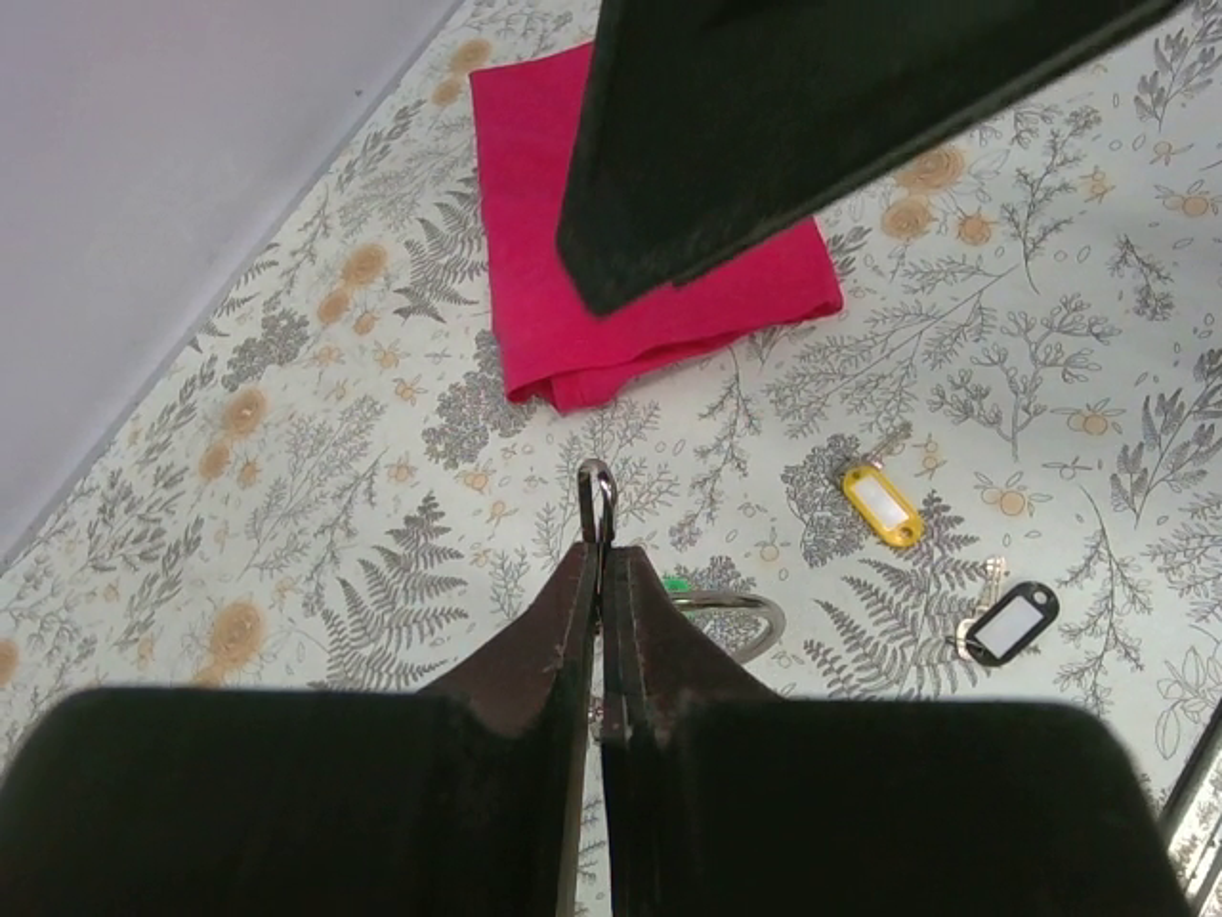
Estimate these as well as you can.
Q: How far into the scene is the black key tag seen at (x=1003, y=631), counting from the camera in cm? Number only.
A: 34.4
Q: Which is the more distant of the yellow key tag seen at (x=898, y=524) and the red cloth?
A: red cloth
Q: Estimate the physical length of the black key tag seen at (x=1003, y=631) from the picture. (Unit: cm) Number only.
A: 4.9
